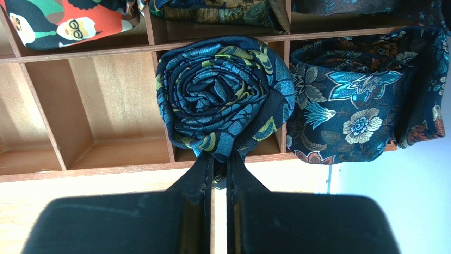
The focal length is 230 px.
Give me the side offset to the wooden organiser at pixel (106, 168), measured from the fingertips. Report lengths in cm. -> About 9.0 centimetres left, I think.
